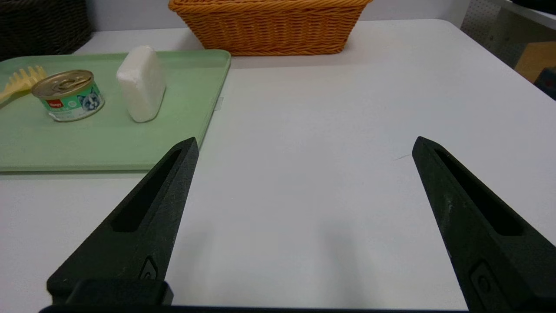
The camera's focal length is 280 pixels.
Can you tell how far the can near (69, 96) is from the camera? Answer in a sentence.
It's 31.9 centimeters away.
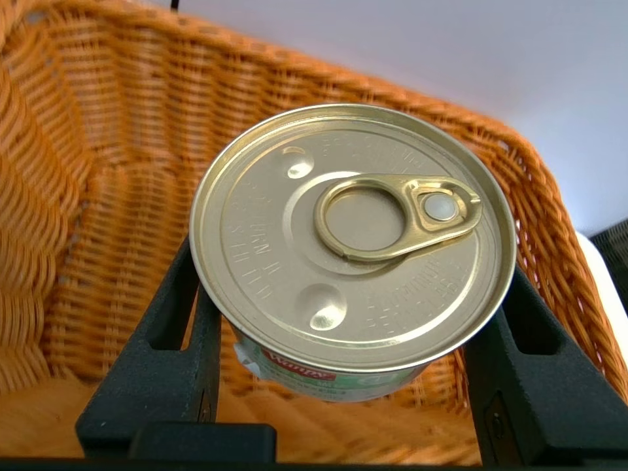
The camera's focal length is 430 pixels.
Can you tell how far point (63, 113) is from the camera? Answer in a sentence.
It's 19.8 centimeters away.
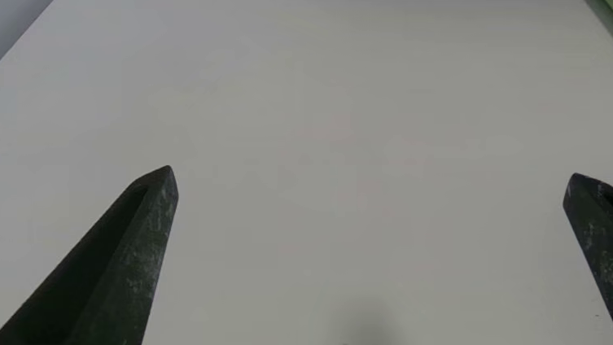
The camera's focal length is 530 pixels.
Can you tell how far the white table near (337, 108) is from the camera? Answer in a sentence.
It's 30.4 centimeters away.
